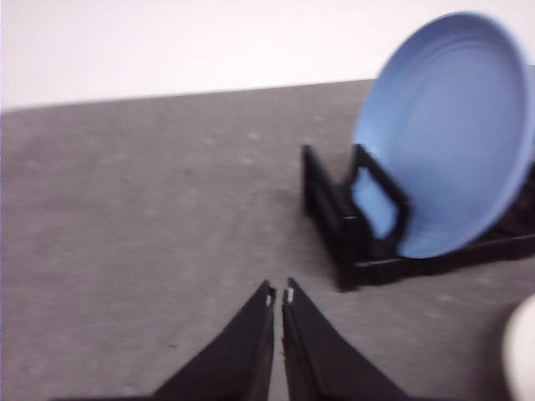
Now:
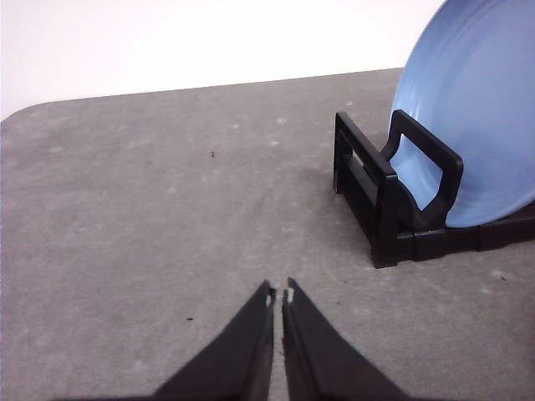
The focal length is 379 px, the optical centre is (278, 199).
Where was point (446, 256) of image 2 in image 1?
[401, 281]
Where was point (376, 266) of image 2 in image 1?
[341, 291]
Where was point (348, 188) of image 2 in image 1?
[316, 212]
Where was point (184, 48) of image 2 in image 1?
[157, 57]
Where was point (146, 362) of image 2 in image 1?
[133, 389]
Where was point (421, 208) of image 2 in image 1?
[379, 237]
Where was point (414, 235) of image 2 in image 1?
[373, 263]
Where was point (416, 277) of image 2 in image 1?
[374, 301]
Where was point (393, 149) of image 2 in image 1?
[354, 177]
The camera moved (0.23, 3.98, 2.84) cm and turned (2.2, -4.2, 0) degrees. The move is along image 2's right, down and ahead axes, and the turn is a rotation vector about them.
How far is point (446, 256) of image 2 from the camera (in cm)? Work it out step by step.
In image 1: (401, 281)
Lens distortion: small
Corrected for the turn = (401, 281) rotated by (-2.2, 4.2, 0) degrees = (434, 299)
Parallax in y = 299 - 256 = 43 px
Pixels from centre = 299 - 199 = 100 px
Depth = (focal length * move down - pixels from centre * move ahead) / parallax = (379 * 3.98 - 100 * 2.84) / 43 = (1508.42 - 284) / 43 = 1224.42 / 43 = 28.5 cm
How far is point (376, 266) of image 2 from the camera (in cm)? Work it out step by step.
In image 1: (341, 291)
Lens distortion: small
Corrected for the turn = (341, 291) rotated by (-2.2, 4.2, 0) degrees = (371, 308)
Parallax in y = 308 - 266 = 42 px
Pixels from centre = 308 - 199 = 109 px
Depth = (focal length * move down - pixels from centre * move ahead) / parallax = (379 * 3.98 - 109 * 2.84) / 42 = (1508.42 - 309.56) / 42 = 1198.86 / 42 = 28.5 cm
